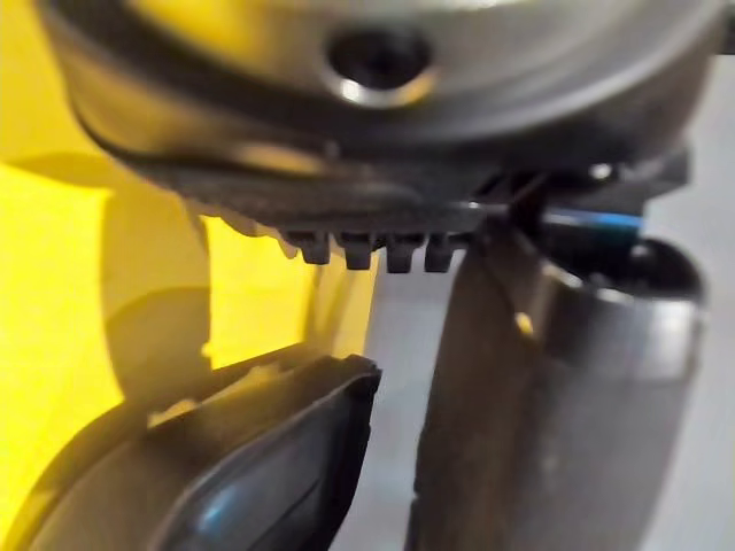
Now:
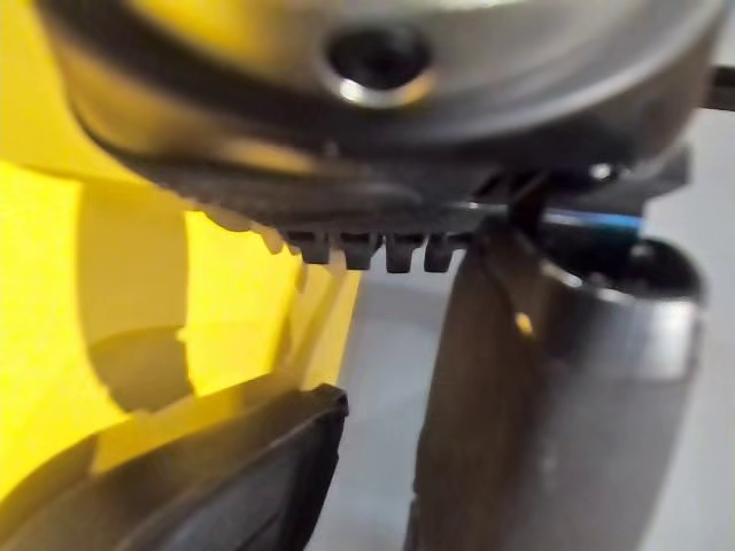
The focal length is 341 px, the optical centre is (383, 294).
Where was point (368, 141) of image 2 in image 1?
on the gripper
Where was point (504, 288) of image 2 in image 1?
on the gripper
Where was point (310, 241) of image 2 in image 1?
on the gripper
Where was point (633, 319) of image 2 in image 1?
moved
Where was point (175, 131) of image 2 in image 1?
on the gripper
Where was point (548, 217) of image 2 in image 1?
on the gripper
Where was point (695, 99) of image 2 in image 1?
on the gripper
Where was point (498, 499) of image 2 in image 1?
on the gripper
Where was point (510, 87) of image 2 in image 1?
moved
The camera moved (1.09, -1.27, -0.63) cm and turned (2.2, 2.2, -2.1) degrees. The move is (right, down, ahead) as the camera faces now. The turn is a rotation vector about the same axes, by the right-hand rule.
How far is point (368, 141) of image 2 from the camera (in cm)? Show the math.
Same point in image 1: it moves with the camera, so can't triangulate
Estimated depth ~ 4.8 cm
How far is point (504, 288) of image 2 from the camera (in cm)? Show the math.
Same point in image 1: it moves with the camera, so can't triangulate
Estimated depth ~ 6.0 cm
